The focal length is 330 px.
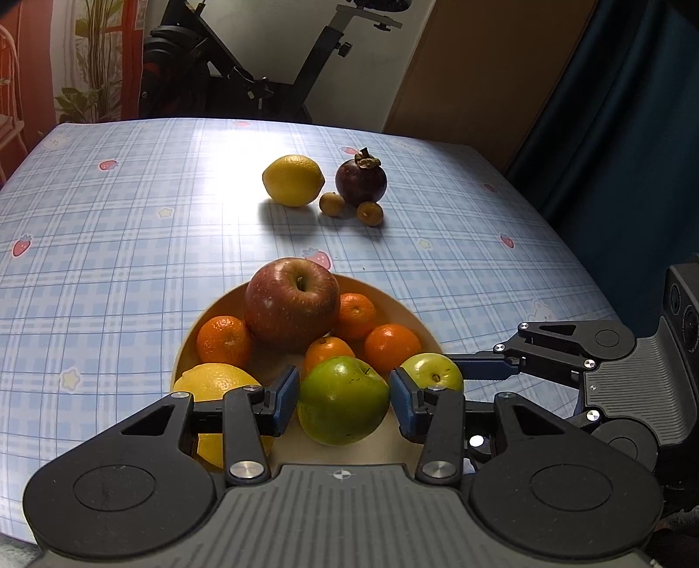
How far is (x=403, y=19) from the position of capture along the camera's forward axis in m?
0.801

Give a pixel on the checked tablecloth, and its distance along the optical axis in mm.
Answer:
(131, 227), 263 mm

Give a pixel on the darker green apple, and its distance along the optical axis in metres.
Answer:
(343, 400), 0.134 metres

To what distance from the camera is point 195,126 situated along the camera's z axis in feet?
1.346

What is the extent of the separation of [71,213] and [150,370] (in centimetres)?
21.8

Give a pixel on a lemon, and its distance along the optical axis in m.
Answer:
(214, 385), 0.153 m

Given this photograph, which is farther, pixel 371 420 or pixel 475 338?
pixel 475 338

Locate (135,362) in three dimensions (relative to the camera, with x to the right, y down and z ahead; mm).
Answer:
(-147, 46, 195)

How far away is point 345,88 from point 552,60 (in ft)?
2.928

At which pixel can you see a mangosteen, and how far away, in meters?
(361, 179), 0.336 meters

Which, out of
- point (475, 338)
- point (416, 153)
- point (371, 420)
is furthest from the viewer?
point (416, 153)

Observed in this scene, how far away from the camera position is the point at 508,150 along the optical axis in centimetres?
64.8

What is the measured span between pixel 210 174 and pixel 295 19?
42.45 inches

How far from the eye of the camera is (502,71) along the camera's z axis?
51.2 cm

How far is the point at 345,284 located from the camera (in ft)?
0.843

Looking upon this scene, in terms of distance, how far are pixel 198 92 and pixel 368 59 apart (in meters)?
0.654

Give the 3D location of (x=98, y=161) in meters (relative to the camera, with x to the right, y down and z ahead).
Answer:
(-0.319, -0.176, 0.309)

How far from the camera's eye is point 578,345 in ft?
0.534

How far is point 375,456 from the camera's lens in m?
0.199

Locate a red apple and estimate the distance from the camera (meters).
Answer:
(292, 304), 0.191 meters

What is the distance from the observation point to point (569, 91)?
18.77 inches

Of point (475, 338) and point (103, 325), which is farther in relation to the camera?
point (475, 338)
